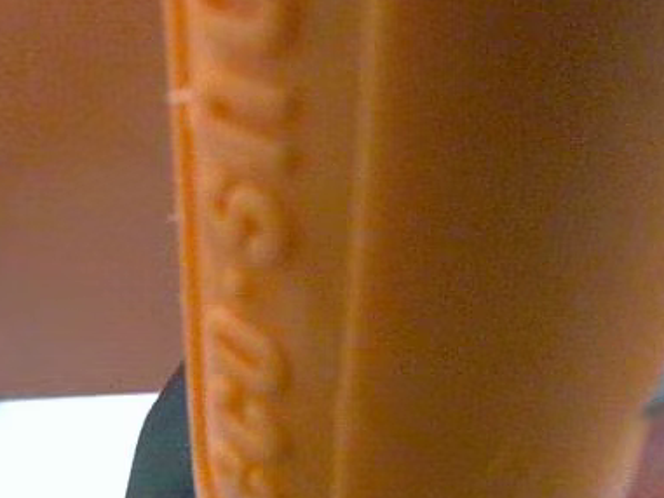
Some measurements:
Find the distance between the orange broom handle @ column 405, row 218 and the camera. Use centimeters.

~5.3 cm

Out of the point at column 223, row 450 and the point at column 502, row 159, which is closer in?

the point at column 502, row 159

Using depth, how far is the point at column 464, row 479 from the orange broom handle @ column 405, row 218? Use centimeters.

~2.4 cm

